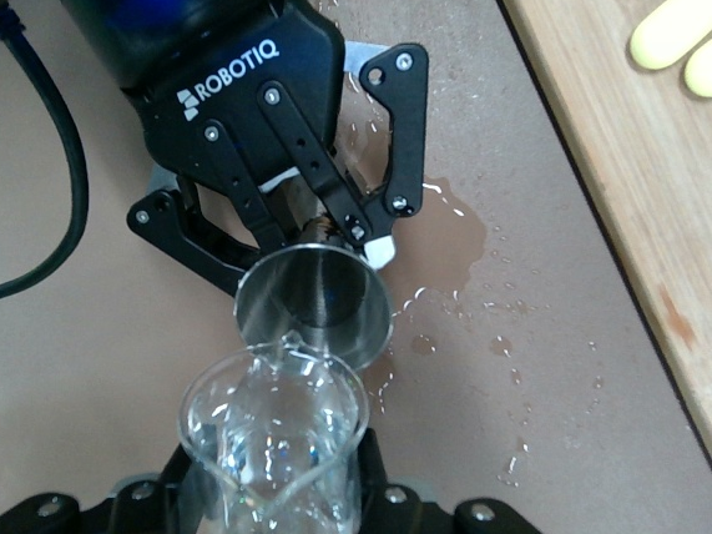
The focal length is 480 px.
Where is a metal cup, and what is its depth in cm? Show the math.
Position in the image: (317, 291)
Opposite edges: (240, 283), (390, 318)
Span in pixels = √((390 - 240)² + (318 - 283)²) = 154 px
Actual span ≈ 5.2 cm
Distance = focal length · actual span / span in pixels = 480 · 5.2 / 154 = 16.2 cm
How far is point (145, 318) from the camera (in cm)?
28.8
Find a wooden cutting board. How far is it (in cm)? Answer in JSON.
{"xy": [639, 131], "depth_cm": 21.2}
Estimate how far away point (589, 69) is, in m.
0.211
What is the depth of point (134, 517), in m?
0.107
